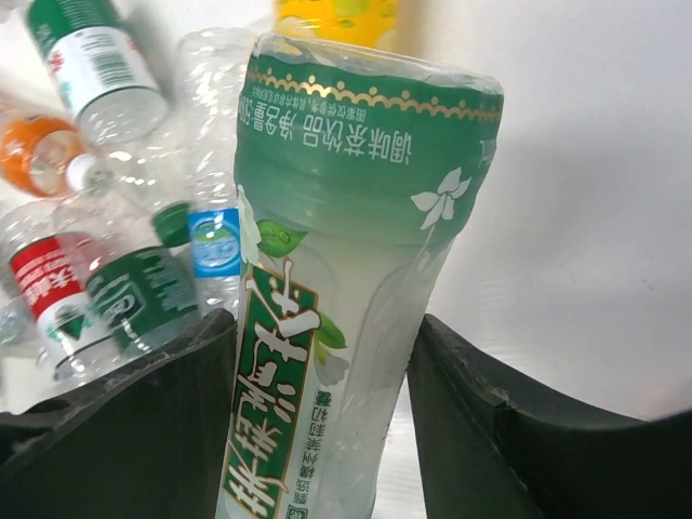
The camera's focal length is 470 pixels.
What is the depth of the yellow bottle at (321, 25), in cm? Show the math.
Physical size ≈ 6.1 cm
Edges: (275, 25), (395, 25)
Size in pixels = 395 - 275 = 120 px
Distance = focal length · physical size / size in pixels = 470 · 6.1 / 120 = 23.9 cm
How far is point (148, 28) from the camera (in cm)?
35.6
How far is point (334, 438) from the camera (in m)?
0.114
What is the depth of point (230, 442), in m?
0.121
